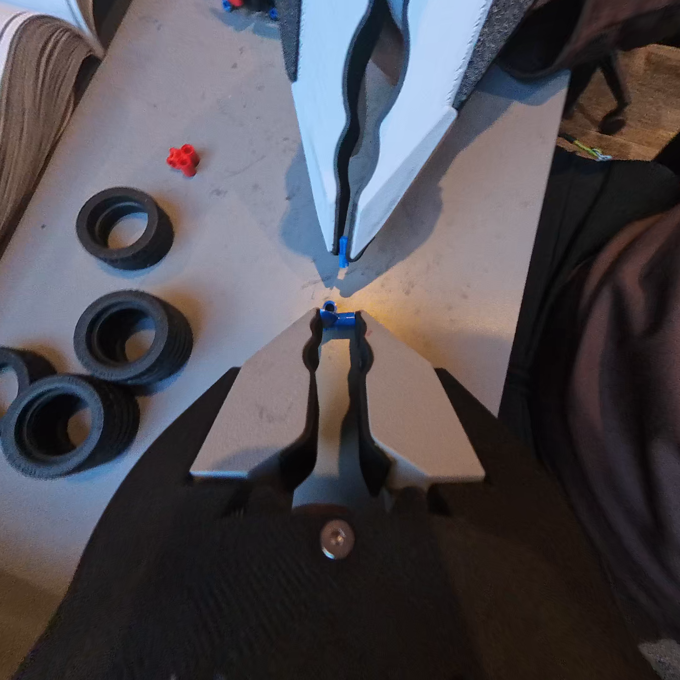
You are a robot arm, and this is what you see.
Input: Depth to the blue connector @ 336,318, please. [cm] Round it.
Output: 15
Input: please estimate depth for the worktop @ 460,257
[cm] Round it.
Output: 16
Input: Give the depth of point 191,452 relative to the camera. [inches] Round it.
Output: 3
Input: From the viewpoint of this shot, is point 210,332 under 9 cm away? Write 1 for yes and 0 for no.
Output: 0
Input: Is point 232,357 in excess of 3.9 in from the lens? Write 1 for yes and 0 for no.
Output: 1
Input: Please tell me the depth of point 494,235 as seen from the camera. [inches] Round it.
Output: 7
